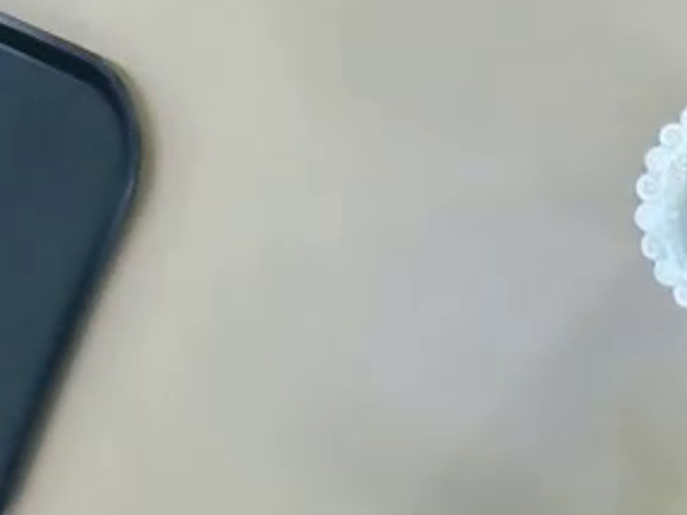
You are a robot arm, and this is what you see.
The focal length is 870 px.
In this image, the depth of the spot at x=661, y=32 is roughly 34 centimeters.
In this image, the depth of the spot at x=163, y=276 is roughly 39 centimeters.
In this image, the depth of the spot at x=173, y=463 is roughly 38 centimeters.
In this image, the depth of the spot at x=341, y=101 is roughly 37 centimeters.
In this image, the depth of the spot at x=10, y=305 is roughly 41 centimeters.
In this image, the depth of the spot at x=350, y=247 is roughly 37 centimeters.
